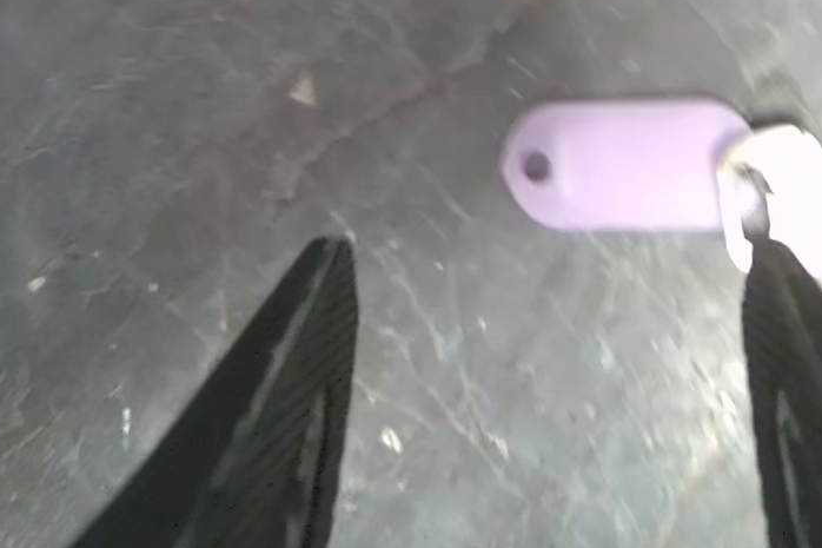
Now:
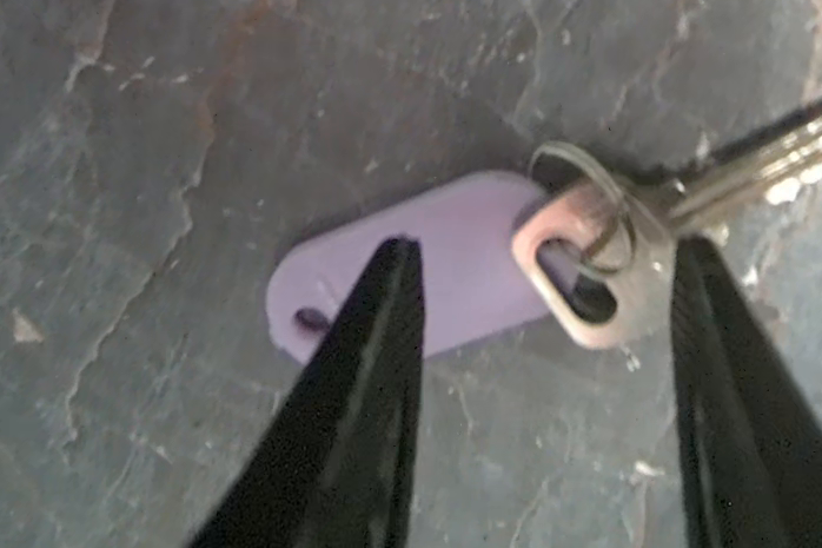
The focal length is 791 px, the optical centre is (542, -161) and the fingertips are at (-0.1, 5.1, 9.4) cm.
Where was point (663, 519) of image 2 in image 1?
[731, 457]
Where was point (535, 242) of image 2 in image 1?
[731, 165]
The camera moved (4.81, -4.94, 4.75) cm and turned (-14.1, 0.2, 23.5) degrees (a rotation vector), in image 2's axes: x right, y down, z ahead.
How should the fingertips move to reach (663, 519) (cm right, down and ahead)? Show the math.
Match in image 1: (731, 457)
Lens distortion: small
With the camera's turn undone = (731, 457) rotated by (14.1, -0.2, -23.5) degrees = (870, 90)
Parallax in y = 90 - 519 = -429 px
Pixels from centre = 90 - (-161) = 251 px
Depth = (focal length · move down - pixels from centre · move ahead) / parallax = (791 · (-4.94) - 251 · 4.75) / (-429) = (-3907.54 - 1192.25) / (-429) = -5099.79 / (-429) = 11.9 cm
Right of the camera ≈ 1.8 cm
Down from the camera ≈ 9.6 cm
From the fingertips = (right, down, depth) - fingertips = (1.8, 9.6, 11.9) - (-0.1, 5.1, 9.4) = (1.9, 4.5, 2.5) cm
Between the fingers? no
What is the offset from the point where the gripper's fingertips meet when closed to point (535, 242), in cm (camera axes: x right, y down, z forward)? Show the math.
Match in image 1: (731, 165)
Lens distortion: small
With the camera's turn undone = (731, 165) rotated by (14.1, -0.2, -23.5) degrees = (788, -135)
Parallax in y = -135 - 242 = -377 px
Pixels from centre = -135 - (-161) = 26 px
Depth = (focal length · move down - pixels from centre · move ahead) / parallax = (791 · (-4.94) - 26 · 4.75) / (-377) = (-3907.54 - 123.5) / (-377) = -4031.04 / (-377) = 10.7 cm
Right of the camera ≈ -0.1 cm
Down from the camera ≈ 5.1 cm
From the fingertips = (right, down, depth) - fingertips = (-0.1, 5.1, 10.7) - (-0.1, 5.1, 9.4) = (0.0, 0.0, 1.3) cm
Between the fingers? maybe
